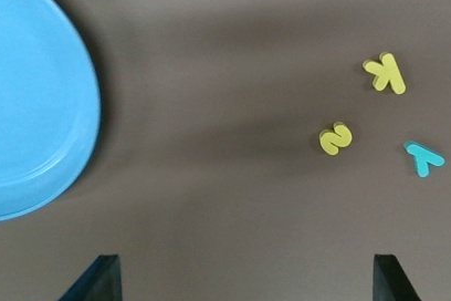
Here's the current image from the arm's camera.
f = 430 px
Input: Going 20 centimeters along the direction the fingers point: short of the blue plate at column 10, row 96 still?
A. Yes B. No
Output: B
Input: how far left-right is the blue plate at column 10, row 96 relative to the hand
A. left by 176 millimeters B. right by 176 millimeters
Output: A
